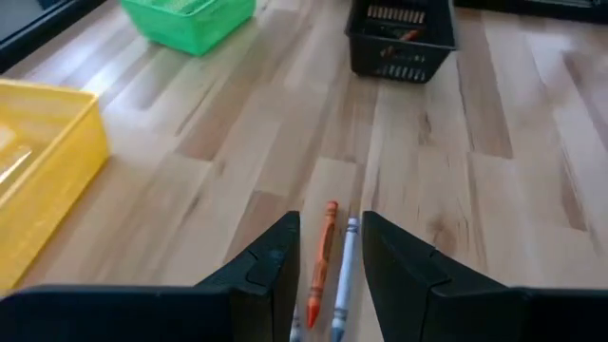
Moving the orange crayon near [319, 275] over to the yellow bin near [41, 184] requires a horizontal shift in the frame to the left.
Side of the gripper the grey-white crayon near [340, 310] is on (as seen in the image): right
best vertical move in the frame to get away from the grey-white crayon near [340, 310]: up
